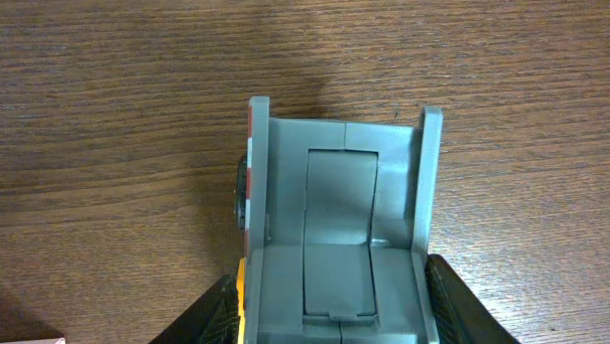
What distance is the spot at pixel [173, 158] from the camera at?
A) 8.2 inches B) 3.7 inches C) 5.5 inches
C
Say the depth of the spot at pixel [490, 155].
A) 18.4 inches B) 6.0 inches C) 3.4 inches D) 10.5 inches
B
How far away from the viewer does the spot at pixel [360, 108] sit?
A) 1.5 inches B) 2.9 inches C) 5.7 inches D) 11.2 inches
C
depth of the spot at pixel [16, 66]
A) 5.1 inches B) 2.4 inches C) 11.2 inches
A
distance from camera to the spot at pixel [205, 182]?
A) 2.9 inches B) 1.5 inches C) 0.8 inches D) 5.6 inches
D
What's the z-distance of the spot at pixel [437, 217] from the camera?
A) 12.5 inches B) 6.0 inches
B
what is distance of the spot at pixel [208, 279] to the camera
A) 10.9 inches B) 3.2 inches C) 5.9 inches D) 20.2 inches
C
